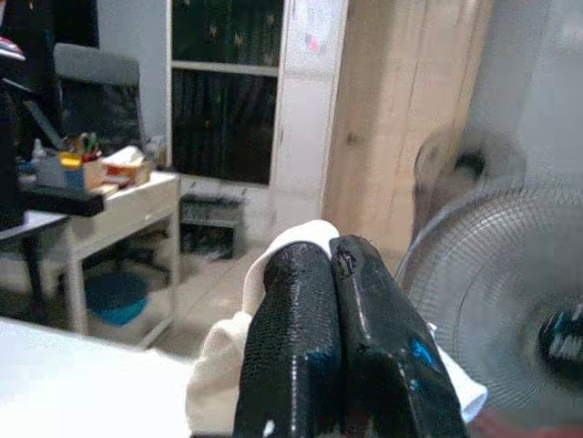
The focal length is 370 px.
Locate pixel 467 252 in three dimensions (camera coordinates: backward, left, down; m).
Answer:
(-0.529, -0.246, 0.048)

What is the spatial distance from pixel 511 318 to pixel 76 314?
988mm

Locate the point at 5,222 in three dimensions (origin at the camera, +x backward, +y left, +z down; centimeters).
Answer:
(-77.4, 61.0, 0.7)

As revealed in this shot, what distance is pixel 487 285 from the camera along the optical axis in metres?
0.52

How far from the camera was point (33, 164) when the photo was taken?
92.7 centimetres

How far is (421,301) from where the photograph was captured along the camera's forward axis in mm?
538

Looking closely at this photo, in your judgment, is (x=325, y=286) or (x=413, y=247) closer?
(x=325, y=286)

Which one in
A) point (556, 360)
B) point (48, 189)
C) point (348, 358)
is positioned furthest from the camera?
point (48, 189)

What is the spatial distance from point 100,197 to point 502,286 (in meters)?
0.88

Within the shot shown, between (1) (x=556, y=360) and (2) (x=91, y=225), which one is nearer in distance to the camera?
(1) (x=556, y=360)

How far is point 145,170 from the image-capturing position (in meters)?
1.20

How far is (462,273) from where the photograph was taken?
0.53m

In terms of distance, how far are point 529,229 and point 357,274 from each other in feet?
1.76

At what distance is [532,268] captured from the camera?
504mm

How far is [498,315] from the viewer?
512 mm

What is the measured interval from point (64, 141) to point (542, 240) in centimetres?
106.8

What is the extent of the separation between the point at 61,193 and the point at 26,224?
0.10 m

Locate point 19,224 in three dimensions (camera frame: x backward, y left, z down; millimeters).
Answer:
(-801, 599, 11)

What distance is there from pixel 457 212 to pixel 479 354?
203 millimetres

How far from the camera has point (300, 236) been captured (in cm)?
9.0

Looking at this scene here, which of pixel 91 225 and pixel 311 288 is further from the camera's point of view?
pixel 91 225

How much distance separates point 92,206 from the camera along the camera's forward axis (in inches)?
34.86

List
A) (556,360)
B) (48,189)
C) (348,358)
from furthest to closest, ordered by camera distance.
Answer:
(48,189) > (556,360) > (348,358)
